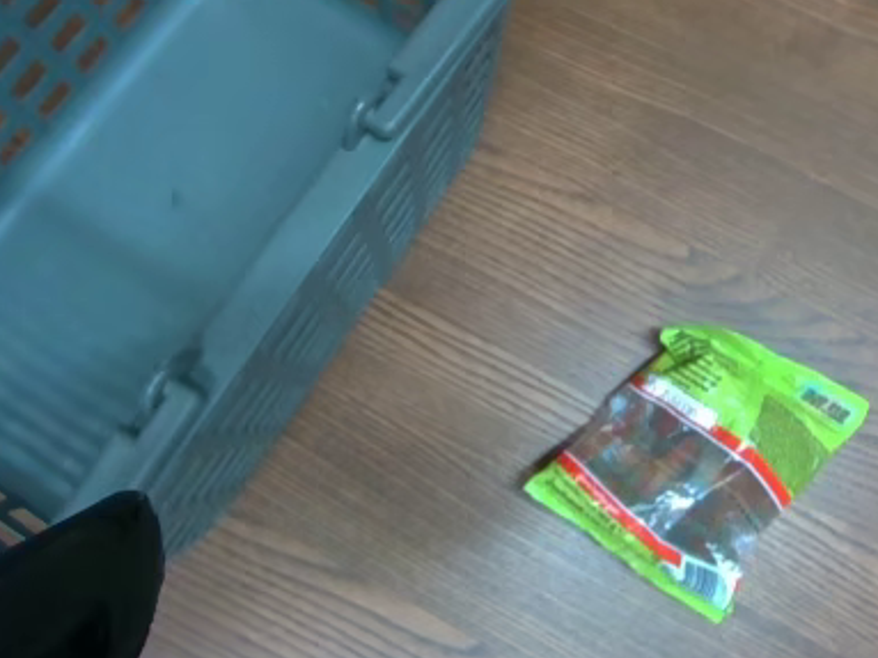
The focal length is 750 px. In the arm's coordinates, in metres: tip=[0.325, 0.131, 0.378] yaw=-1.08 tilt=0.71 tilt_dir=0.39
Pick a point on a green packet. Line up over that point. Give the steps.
Green packet: pixel (714, 434)
Where the gripper would land: (489, 478)
Offset right in the image ≈ 0.132 m
Offset up in the image ≈ 0.027 m
Image right, in the arm's axes = (cos(yaw), sin(yaw)) = (cos(-1.08), sin(-1.08)) = (0.471, -0.882)
Image up, in the arm's axes = (-sin(yaw), cos(yaw)) = (0.882, 0.471)
Move = offset right × image right + offset up × image up = 0.132 × (0.471, -0.882) + 0.027 × (0.882, 0.471) = (0.086, -0.104) m
Target = tip + move = (0.325, 0.131) + (0.086, -0.104) = (0.411, 0.027) m
Length of the move = √(0.086² + (-0.104)²) = 0.135 m
Lined up already (within 0.02 m)? 0.135 ≥ 0.02, so no
